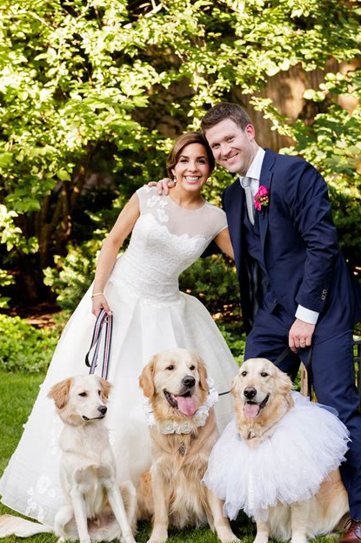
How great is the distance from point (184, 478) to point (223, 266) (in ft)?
13.7

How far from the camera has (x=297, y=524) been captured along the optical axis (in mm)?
3357

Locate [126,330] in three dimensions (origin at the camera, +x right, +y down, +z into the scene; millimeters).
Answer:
(-297, 326, 4190)

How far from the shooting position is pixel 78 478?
11.2 ft

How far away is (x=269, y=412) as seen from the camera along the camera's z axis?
336 cm

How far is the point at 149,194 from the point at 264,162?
87cm

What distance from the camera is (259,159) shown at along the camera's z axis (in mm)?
3620

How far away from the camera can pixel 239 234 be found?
379cm

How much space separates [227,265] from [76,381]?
4.53 m

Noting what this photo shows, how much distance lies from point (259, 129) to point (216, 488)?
21.3 feet

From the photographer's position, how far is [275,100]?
8991mm

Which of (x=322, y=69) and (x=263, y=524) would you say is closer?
(x=263, y=524)

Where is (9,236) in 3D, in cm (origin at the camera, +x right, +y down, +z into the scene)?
(-168, -34, 746)

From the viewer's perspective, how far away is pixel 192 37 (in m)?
7.73

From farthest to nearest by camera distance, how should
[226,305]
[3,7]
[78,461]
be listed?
[226,305], [3,7], [78,461]

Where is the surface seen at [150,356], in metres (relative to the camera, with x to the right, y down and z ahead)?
(-0.17, 0.46, 4.13)

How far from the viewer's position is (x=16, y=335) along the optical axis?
314 inches

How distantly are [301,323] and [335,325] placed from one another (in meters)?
0.16

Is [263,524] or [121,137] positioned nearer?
[263,524]

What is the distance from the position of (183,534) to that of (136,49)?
4657mm

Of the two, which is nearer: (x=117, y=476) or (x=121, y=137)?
(x=117, y=476)

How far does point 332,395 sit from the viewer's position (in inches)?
135

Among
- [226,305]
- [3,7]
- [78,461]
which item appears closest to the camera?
[78,461]
